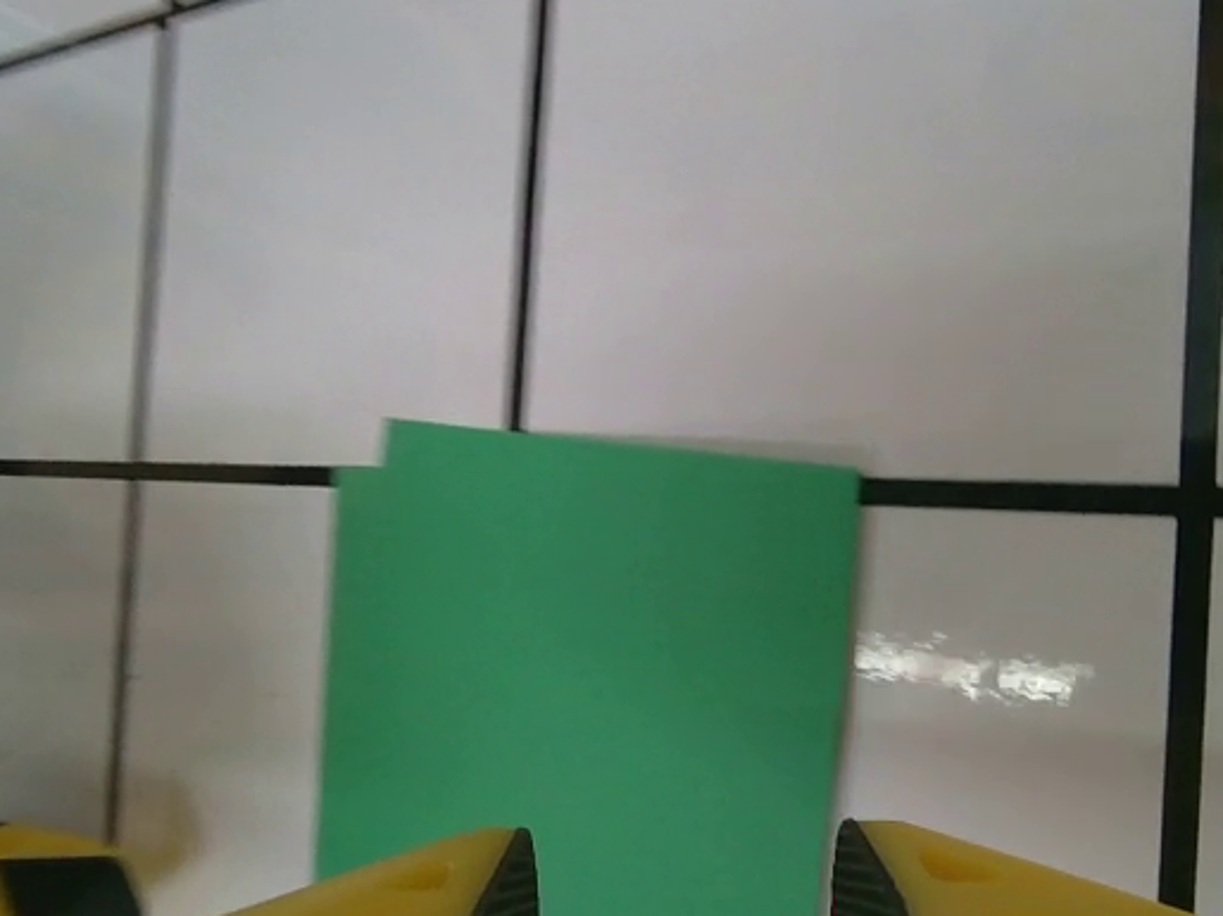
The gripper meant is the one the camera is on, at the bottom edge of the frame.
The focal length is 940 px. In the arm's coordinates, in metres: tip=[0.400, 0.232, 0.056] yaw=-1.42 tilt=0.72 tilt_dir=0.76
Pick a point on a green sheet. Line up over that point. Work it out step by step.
Green sheet: pixel (588, 648)
Where the gripper would land: (821, 802)
Error right in the image ~ -0.037 m
Error up in the image ~ 0.022 m
Image right, in the arm's axes = (cos(yaw), sin(yaw)) = (cos(-1.42), sin(-1.42)) = (0.150, -0.989)
Image up, in the arm's axes = (-sin(yaw), cos(yaw)) = (0.989, 0.150)
Move = error right * image right + error up * image up = -0.037 * (0.150, -0.989) + 0.022 * (0.989, 0.150) = (0.016, 0.040) m
New position = tip + move = (0.400, 0.232) + (0.016, 0.040) = (0.416, 0.272) m
Distance to move = sqrt(0.016**2 + 0.040**2) = 0.043 m
Lined up before moving (within 0.02 m)? 0.043 >= 0.02, so no
